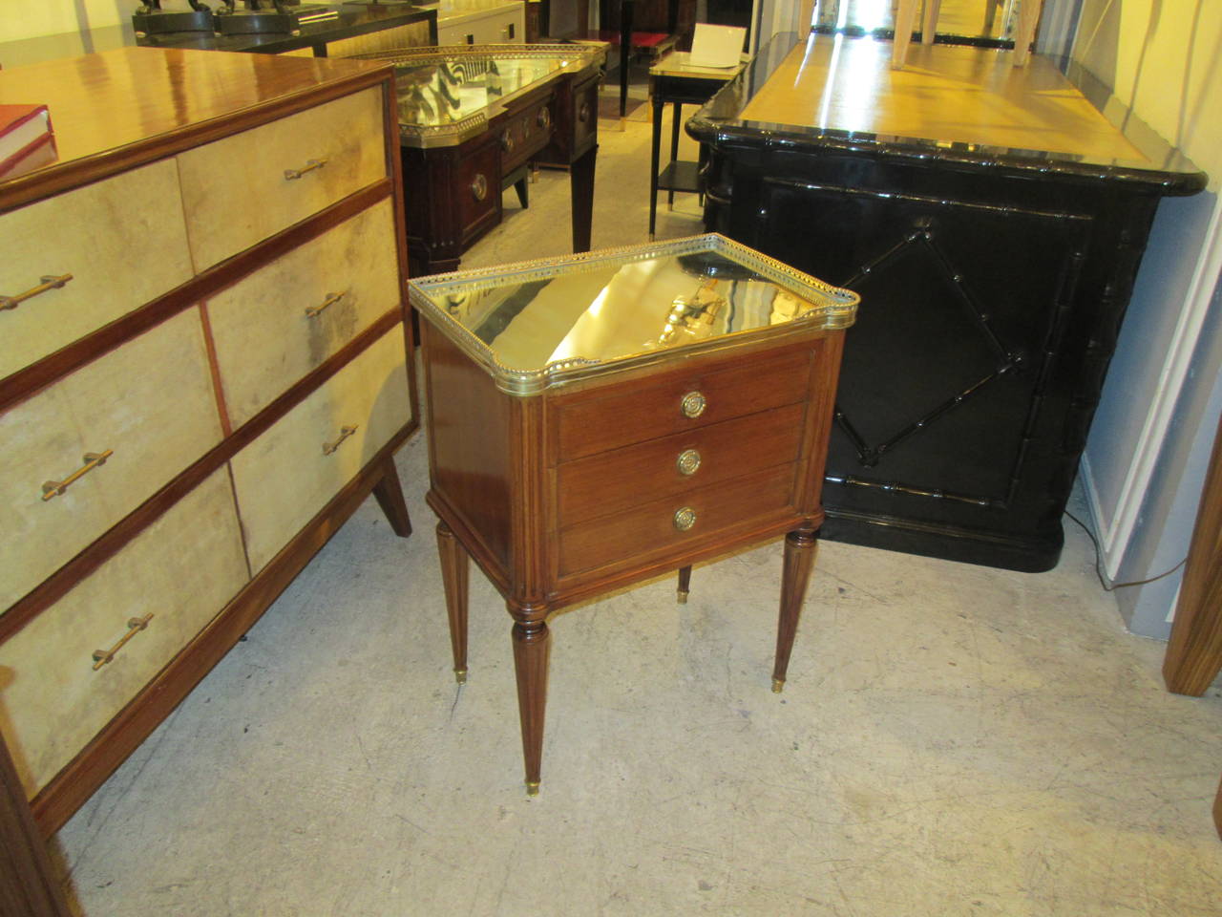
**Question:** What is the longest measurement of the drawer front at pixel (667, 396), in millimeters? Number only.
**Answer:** 330

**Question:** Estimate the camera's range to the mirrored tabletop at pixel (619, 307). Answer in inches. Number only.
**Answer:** 70.1

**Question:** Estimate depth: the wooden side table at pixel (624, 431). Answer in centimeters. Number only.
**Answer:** 165.0

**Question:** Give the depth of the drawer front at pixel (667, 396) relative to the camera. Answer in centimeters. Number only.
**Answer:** 166.4

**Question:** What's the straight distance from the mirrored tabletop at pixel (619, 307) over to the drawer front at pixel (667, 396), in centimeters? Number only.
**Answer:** 18.2

